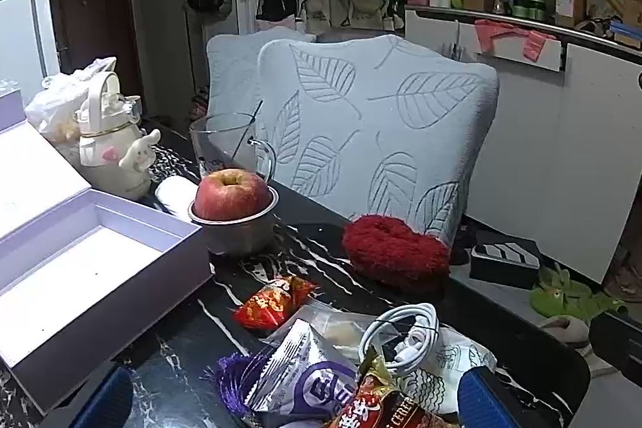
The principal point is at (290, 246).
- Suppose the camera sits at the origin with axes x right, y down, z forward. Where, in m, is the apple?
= (-0.062, -0.054, 0.377)
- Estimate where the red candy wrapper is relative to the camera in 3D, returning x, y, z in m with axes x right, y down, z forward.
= (-0.020, 0.048, 0.312)
